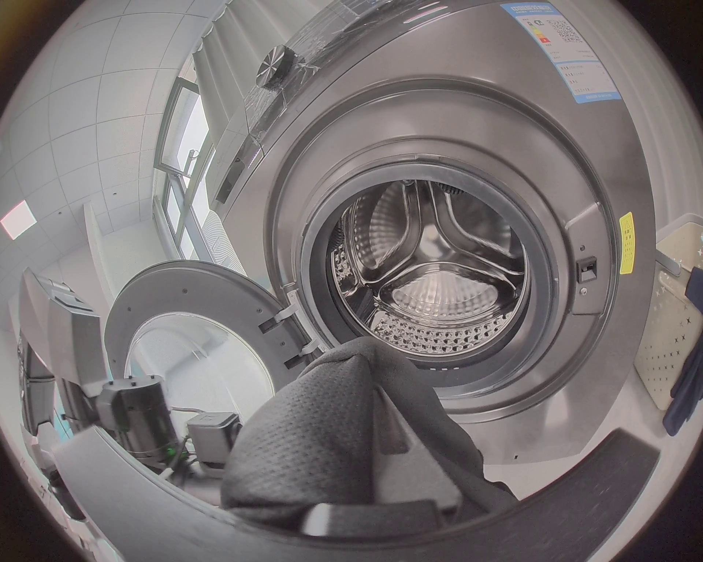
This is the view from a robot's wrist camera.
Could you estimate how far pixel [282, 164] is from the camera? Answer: 20.1 centimeters.
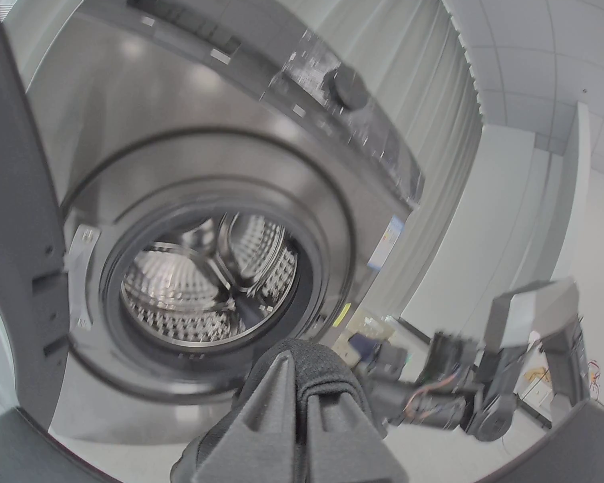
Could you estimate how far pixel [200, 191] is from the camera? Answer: 19.2 centimeters.
